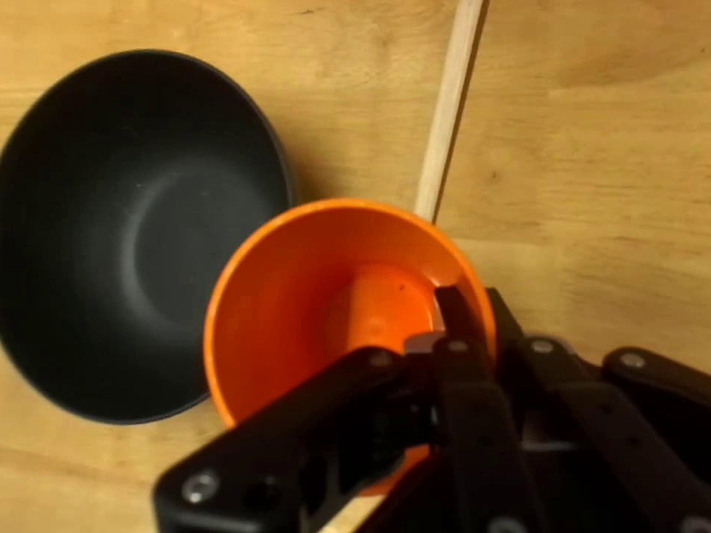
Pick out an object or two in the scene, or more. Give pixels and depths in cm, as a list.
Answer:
- bowl [82, 222]: 30.8 cm

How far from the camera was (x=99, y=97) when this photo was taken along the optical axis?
0.28 metres

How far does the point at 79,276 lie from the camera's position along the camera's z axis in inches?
12.02

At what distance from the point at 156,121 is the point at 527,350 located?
0.797 feet

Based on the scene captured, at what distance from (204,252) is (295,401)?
217 mm

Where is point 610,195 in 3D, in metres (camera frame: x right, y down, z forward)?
(0.118, -0.033, 0.247)

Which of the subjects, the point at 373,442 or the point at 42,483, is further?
the point at 42,483

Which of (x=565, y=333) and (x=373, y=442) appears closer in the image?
(x=373, y=442)

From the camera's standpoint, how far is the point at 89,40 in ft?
1.15

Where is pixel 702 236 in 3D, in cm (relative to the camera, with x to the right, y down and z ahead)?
(15.2, -1.3, 23.3)

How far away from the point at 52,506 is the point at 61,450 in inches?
1.31

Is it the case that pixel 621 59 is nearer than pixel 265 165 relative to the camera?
Yes

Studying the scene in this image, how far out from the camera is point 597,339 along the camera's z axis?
0.24 metres

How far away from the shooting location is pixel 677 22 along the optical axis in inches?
9.60

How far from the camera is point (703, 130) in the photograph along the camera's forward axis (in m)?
0.24

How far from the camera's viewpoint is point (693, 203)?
23.6 cm

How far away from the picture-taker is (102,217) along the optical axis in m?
0.31

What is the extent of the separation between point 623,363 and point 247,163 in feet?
0.75
